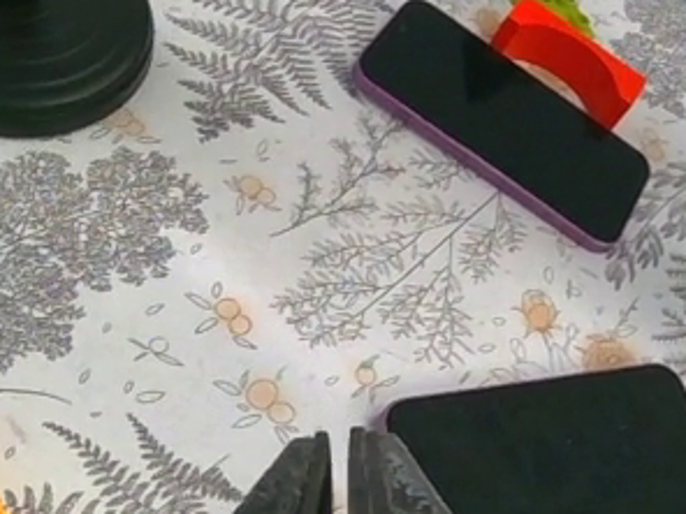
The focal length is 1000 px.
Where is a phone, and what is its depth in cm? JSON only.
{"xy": [434, 75], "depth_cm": 46.7}
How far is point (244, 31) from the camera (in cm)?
45.4
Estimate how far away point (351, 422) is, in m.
0.374
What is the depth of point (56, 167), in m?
0.386
